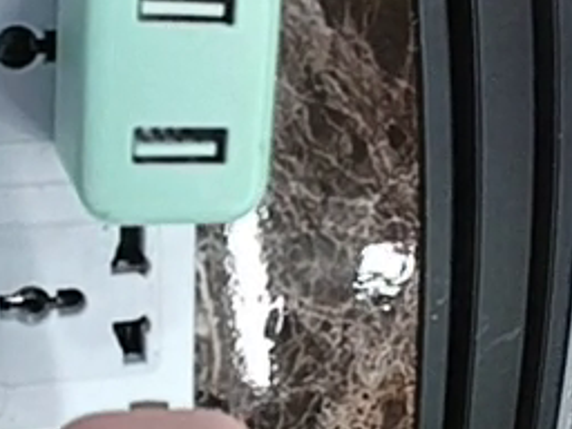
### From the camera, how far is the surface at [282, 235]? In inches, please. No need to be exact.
The depth is 8 in.

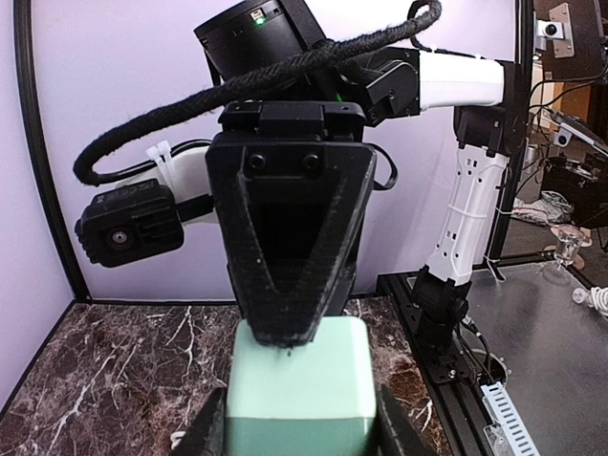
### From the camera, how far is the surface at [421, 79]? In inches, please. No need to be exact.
The depth is 9 in.

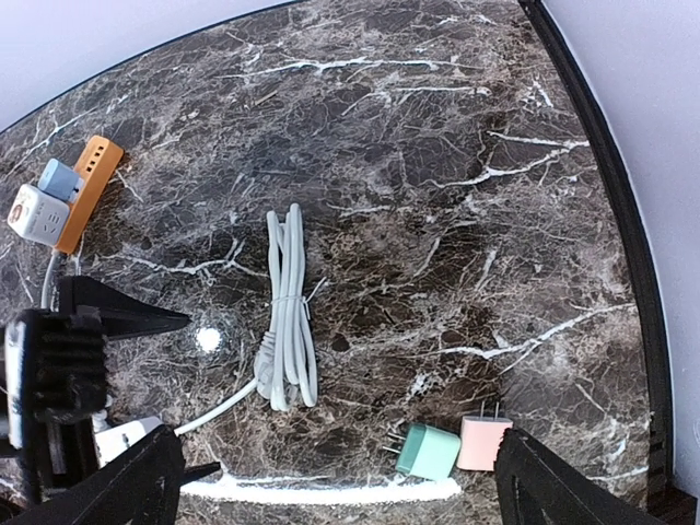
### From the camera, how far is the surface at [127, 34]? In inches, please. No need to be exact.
The depth is 18 in.

